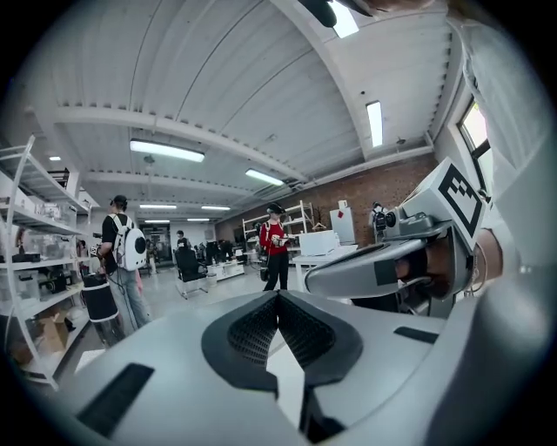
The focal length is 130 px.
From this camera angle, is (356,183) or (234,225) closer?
(356,183)

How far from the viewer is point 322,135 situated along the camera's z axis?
2.29 meters

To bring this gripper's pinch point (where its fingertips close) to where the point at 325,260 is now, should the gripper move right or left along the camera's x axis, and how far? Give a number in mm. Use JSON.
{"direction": "right", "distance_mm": 474}

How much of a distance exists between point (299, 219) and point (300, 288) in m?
2.73

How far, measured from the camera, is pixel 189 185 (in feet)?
10.65

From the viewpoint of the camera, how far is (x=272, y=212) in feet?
5.66

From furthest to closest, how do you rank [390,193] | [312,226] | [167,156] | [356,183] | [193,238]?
[193,238] > [312,226] > [356,183] > [390,193] > [167,156]

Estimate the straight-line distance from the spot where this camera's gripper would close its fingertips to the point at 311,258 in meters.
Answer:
1.39

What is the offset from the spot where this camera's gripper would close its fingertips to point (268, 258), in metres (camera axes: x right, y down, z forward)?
(-0.120, 0.411, 1.597)

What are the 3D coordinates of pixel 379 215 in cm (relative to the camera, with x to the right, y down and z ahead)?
(223.8, -16.7, 244.0)

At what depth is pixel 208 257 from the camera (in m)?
3.96

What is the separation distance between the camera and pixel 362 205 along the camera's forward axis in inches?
127.89

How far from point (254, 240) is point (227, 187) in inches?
91.43

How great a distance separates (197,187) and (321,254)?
12.301 feet

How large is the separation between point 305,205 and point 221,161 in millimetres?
2712

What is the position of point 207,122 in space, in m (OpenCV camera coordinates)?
(-1.088, -1.585, 1.625)

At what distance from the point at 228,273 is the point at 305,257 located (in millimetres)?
2931

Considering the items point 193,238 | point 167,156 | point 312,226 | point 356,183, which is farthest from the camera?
point 193,238

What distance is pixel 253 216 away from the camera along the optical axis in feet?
18.47

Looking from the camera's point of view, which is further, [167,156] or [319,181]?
[319,181]

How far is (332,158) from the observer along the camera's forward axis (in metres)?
3.12

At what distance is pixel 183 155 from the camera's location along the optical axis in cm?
174.4

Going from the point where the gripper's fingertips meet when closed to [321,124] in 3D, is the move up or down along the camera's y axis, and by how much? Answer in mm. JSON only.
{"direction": "up", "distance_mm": 1843}

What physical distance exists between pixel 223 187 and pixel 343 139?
11.964 feet

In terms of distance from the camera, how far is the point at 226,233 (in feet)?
19.22

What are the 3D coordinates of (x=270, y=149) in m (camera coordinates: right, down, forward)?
(-0.145, -1.597, 2.624)
